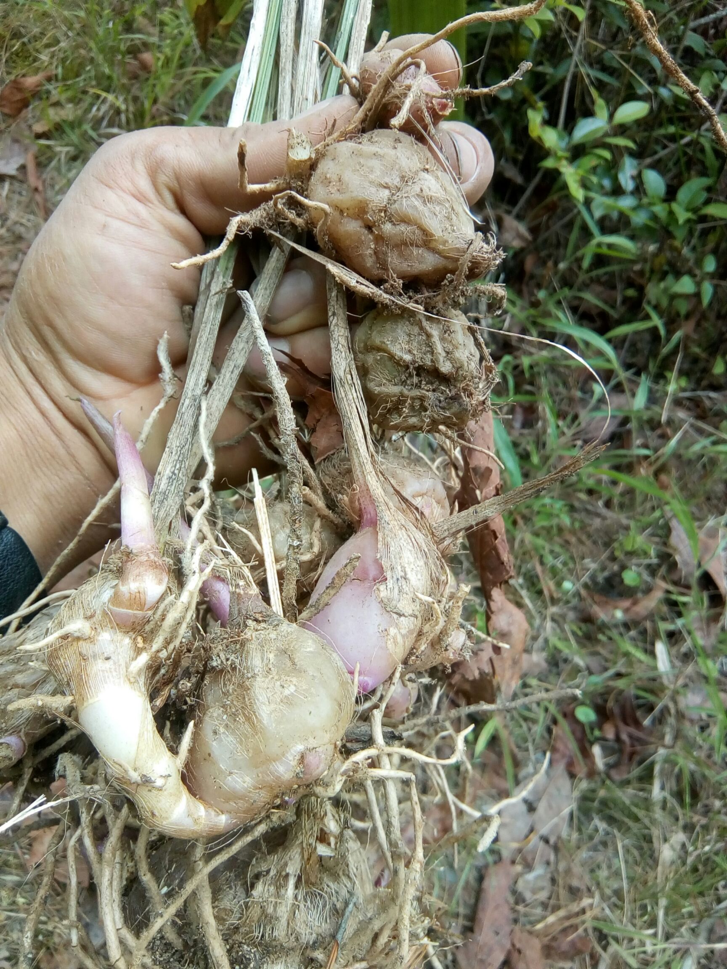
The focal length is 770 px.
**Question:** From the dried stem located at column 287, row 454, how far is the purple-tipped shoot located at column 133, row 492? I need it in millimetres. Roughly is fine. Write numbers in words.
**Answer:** Thirty-eight millimetres.

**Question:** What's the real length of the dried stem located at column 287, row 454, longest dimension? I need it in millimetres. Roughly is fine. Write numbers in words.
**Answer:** Eighty-one millimetres.

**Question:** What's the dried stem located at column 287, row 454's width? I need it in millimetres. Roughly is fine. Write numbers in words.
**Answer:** Four millimetres.

